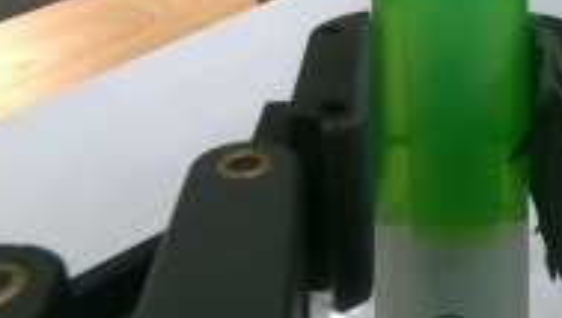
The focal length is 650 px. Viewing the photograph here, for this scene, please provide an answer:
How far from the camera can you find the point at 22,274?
6.9 centimetres

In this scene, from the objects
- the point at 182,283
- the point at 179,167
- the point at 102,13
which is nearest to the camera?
the point at 182,283

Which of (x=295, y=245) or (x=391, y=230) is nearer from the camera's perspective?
(x=295, y=245)

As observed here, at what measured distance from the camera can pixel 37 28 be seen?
0.439 meters

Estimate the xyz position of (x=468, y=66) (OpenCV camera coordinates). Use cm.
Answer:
(2.9, -1.4, 9.7)

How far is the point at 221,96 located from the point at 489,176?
0.291 meters

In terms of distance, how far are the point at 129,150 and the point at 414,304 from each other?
267mm

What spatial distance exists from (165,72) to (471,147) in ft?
1.023

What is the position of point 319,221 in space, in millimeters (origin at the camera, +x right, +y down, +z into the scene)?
(5, 8, 86)

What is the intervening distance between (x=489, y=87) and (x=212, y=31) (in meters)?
0.338

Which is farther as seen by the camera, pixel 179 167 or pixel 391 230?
pixel 179 167

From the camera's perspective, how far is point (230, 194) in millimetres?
74

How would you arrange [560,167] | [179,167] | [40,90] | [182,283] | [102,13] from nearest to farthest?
1. [182,283]
2. [560,167]
3. [179,167]
4. [40,90]
5. [102,13]

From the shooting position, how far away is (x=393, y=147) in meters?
0.102

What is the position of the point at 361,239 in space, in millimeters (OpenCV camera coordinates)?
(11, 11, 86)

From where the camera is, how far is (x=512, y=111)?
0.098 meters

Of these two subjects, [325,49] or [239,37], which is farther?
[239,37]

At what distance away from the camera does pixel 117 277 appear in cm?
8.1

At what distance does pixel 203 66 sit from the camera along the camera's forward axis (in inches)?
15.59

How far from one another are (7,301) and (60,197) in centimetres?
27.6

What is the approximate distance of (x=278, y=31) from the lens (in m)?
0.423

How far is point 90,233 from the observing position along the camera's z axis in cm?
31.8
